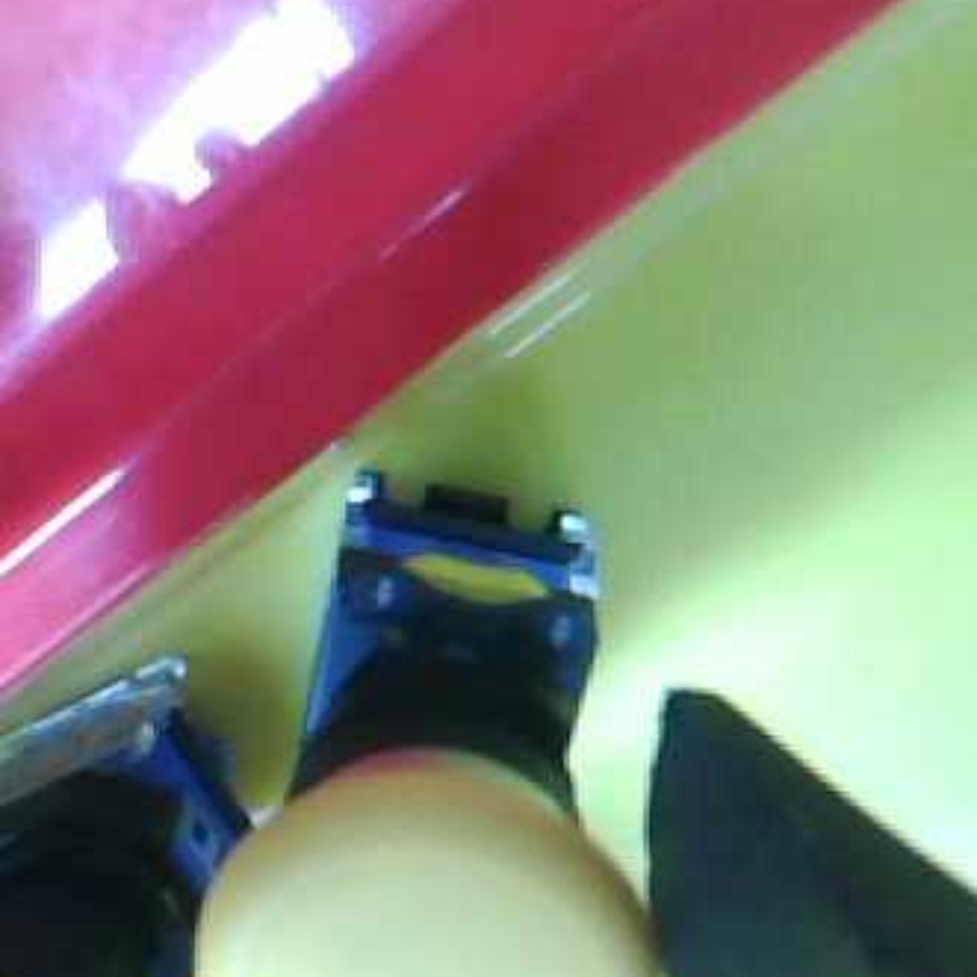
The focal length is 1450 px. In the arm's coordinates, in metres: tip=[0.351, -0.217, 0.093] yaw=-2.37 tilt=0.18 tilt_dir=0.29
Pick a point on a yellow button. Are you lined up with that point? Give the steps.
Yellow button: at (432, 969)
Spot straight below the gripper: (314, 807)
Error right in the picture ≈ 0.010 m
Error up in the picture ≈ -0.013 m
Picture right, in the arm's axes = (cos(yaw), sin(yaw)) = (cos(-2.37), sin(-2.37)) = (-0.717, -0.697)
Picture up, in the arm's axes = (-sin(yaw), cos(yaw)) = (0.697, -0.717)
Move = error right × picture right + error up × picture up = 0.010 × (-0.717, -0.697) + (-0.013) × (0.697, -0.717) = (-0.016, 0.002) m
New position = tip + move = (0.351, -0.217) + (-0.016, 0.002) = (0.335, -0.215) m
Length of the move = √((-0.016)² + 0.002²) = 0.016 m
Lined up (within 0.02 m)? 0.016 < 0.02, so yes
